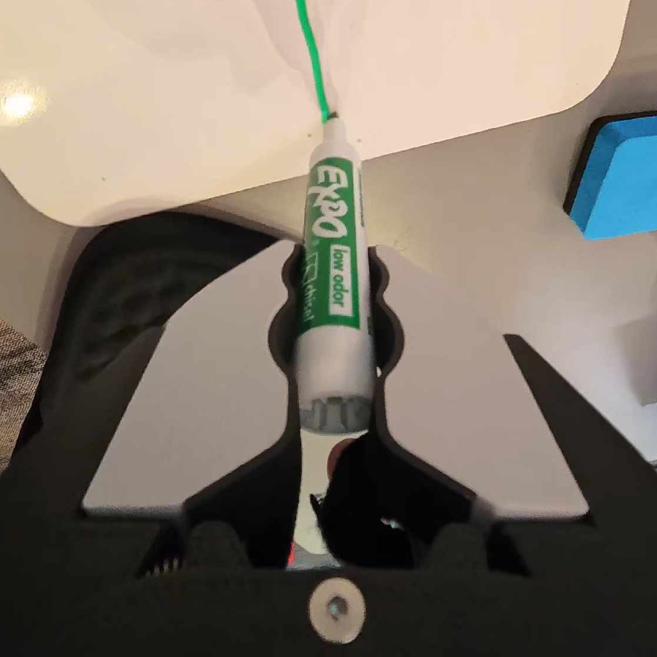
Work out how far the surface at (584, 49) is from the camera's viewpoint.
[1] 0.093 m
[2] 0.162 m
[3] 0.494 m
[4] 0.283 m
Answer: 2
Report the depth value at the surface at (526, 86).
[1] 0.121 m
[2] 0.238 m
[3] 0.333 m
[4] 0.170 m
Answer: 4
Measure how far the surface at (108, 224) and the surface at (580, 515) are from each other.
[1] 0.190 m
[2] 0.095 m
[3] 0.048 m
[4] 0.379 m
Answer: 1
I want to know how far the surface at (335, 613) is from the camera.
[1] 0.224 m
[2] 0.056 m
[3] 0.112 m
Answer: 2
